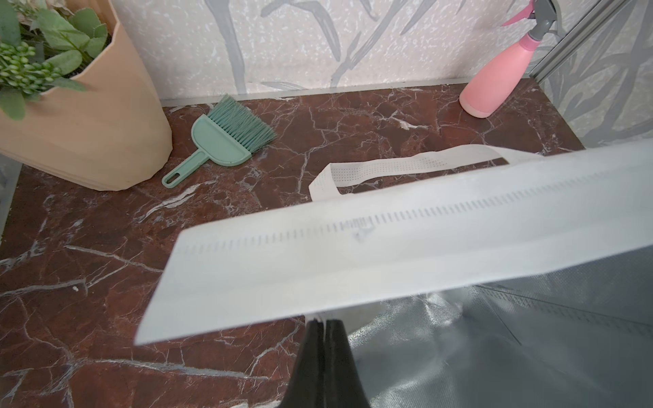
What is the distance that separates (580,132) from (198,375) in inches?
38.33

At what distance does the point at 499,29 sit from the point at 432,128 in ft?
0.886

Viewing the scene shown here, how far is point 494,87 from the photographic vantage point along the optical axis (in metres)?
0.477

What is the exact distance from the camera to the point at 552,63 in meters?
0.618

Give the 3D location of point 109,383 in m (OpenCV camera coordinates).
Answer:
(-0.257, 0.202, 0.272)

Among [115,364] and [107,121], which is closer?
[107,121]

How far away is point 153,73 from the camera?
1.363ft

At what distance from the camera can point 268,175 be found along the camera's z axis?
40.5 cm

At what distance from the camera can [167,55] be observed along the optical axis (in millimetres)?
396

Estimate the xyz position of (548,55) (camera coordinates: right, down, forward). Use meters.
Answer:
(0.606, -0.372, 0.617)

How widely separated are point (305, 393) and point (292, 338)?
286 mm

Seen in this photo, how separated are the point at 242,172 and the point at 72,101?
21.1 centimetres

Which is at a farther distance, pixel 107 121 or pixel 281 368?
pixel 281 368

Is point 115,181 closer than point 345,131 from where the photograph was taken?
Yes

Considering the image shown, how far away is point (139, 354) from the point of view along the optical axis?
286 mm

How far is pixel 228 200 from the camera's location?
379mm

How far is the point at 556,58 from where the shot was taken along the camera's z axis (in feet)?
1.993
